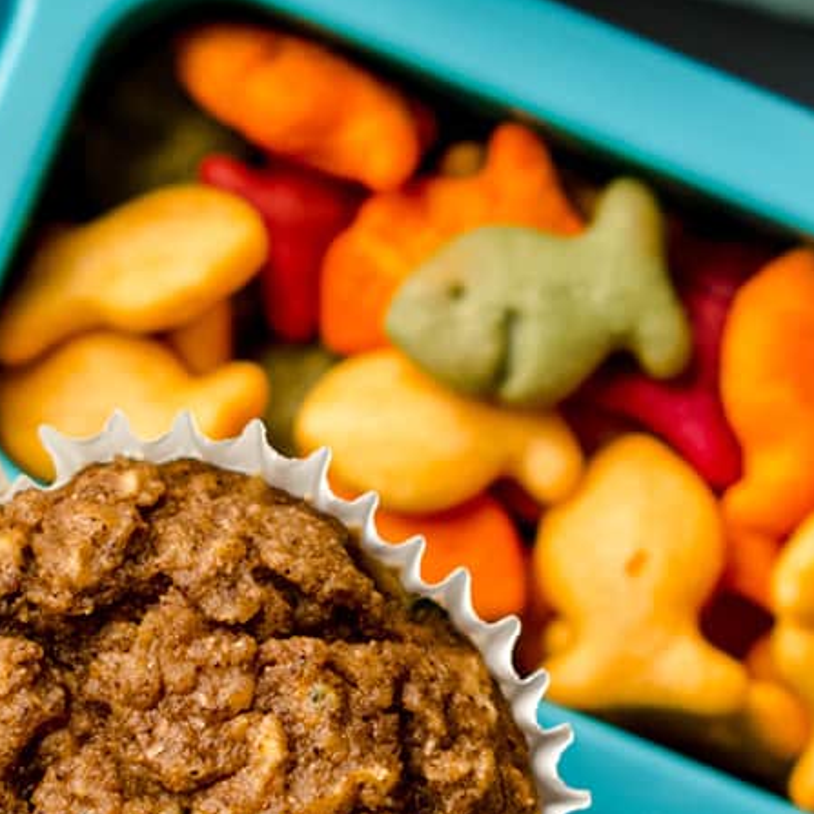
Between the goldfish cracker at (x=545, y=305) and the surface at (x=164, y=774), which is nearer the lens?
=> surface at (x=164, y=774)
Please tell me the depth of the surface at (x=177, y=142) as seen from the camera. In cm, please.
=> 32.6
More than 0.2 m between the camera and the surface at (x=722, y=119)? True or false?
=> true
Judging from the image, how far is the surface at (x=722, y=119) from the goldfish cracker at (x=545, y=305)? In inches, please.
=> 0.9
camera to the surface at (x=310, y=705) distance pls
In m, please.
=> 0.264
